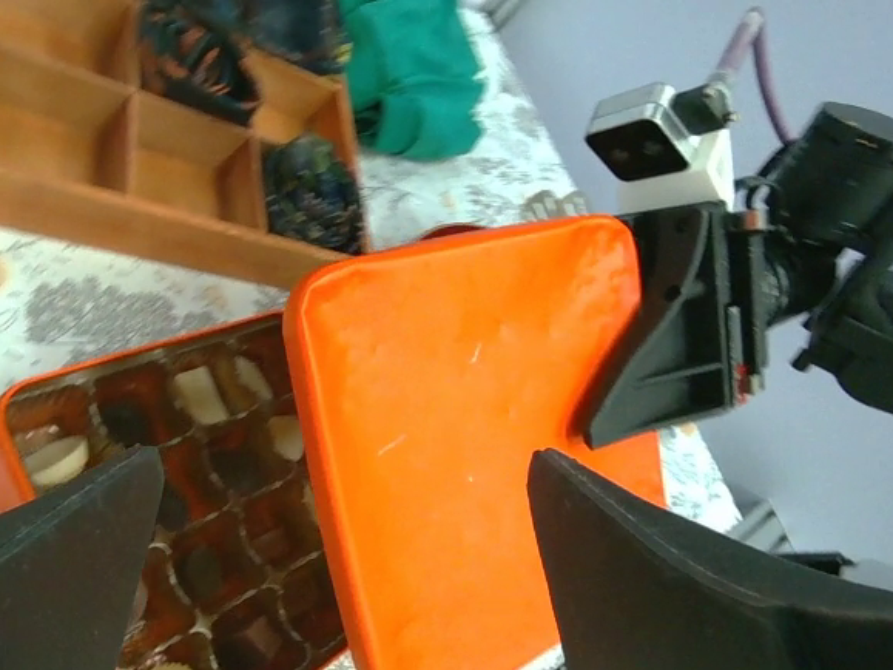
Determine whether the orange box @ [494, 309] is within 9.3 centimeters of the end-effector fingertips.
[A] No [B] Yes

[A] No

